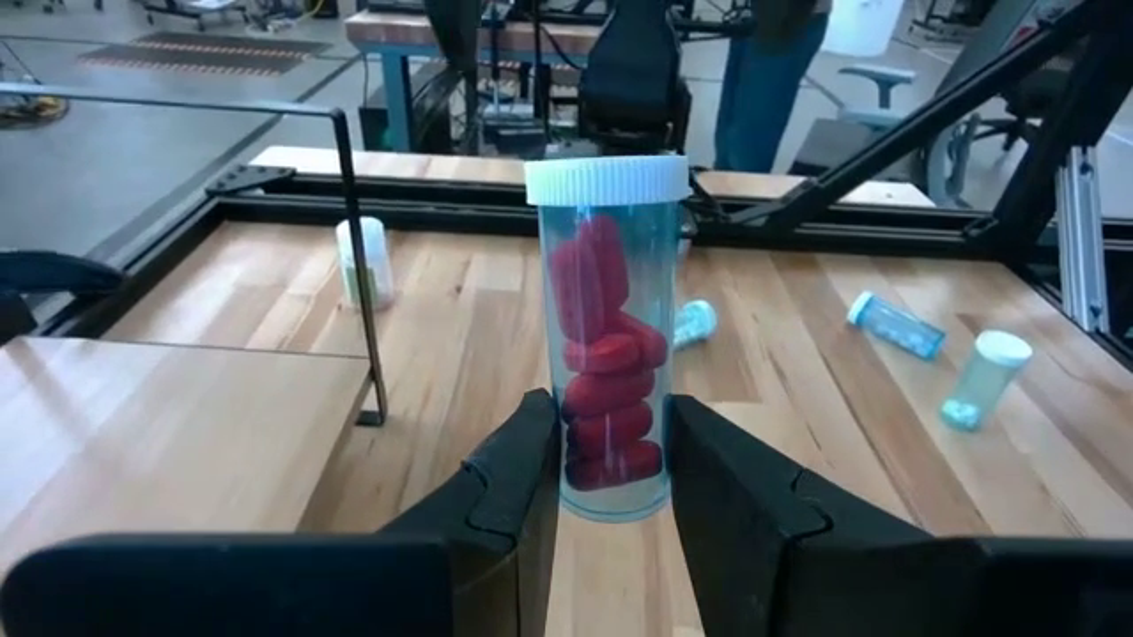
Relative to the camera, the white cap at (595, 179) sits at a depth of 8.3cm.
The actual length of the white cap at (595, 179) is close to 2.5cm.
